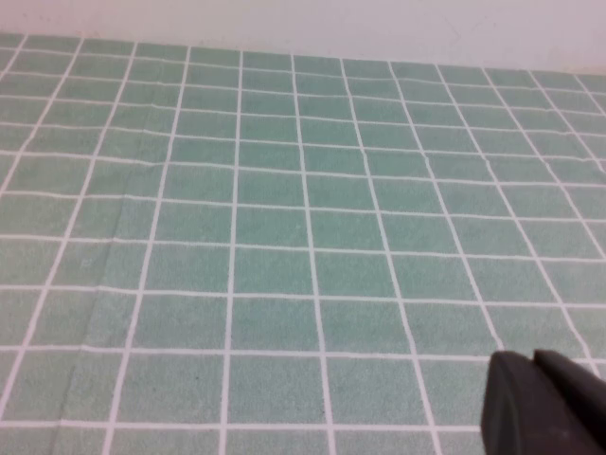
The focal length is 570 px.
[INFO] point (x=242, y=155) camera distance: 41.2 cm
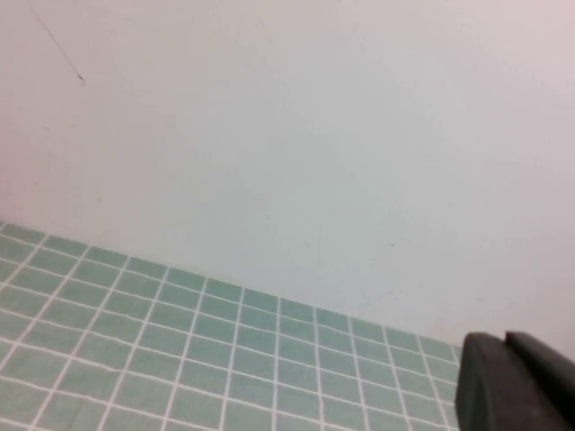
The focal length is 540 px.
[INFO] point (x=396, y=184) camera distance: 61.2 cm
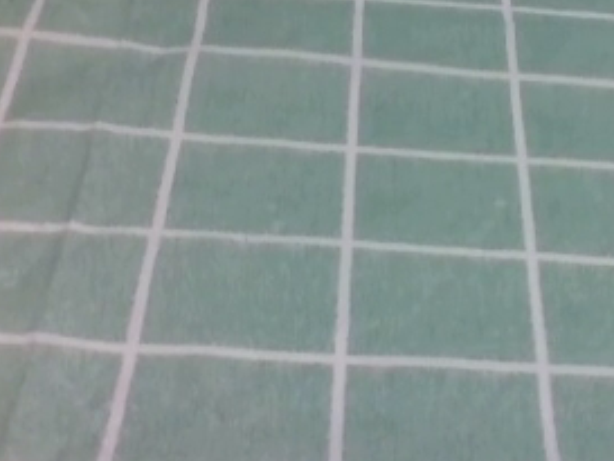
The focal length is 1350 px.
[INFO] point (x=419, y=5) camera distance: 42.9 cm
